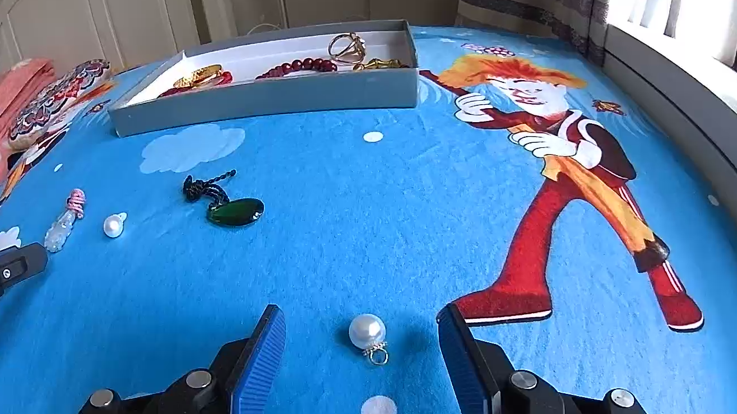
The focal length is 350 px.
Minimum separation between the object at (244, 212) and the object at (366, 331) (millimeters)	83
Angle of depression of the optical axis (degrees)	44
